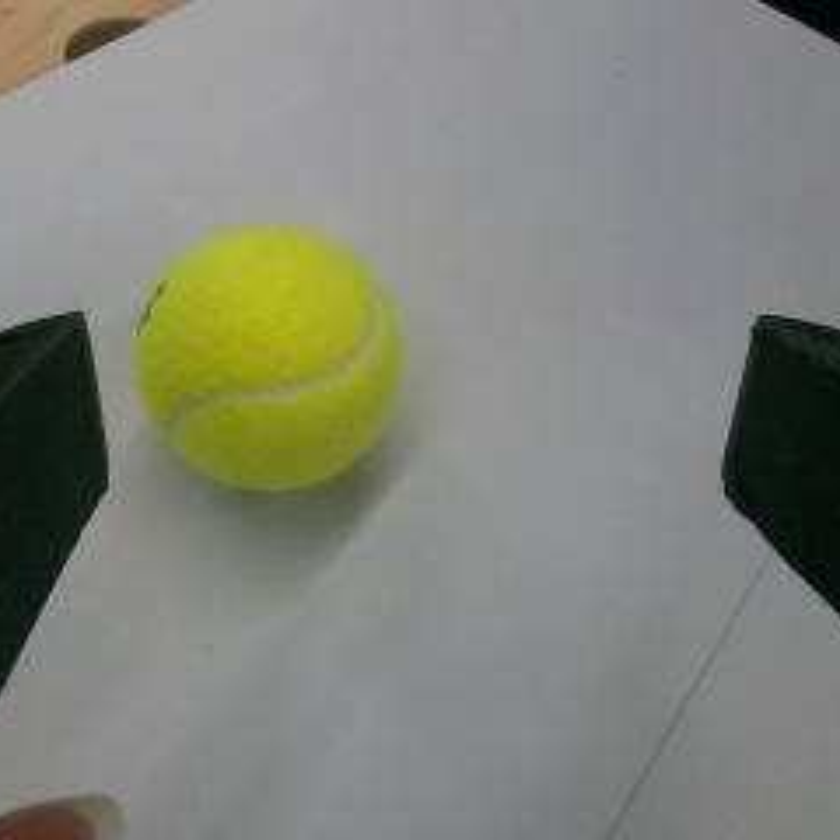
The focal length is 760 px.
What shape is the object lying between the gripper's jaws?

It is round, like a sphere.

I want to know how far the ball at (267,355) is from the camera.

16.3 cm

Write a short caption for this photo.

Yellow tennis ball on a white surface

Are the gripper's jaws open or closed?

The jaws are open, with a wide gap between them.

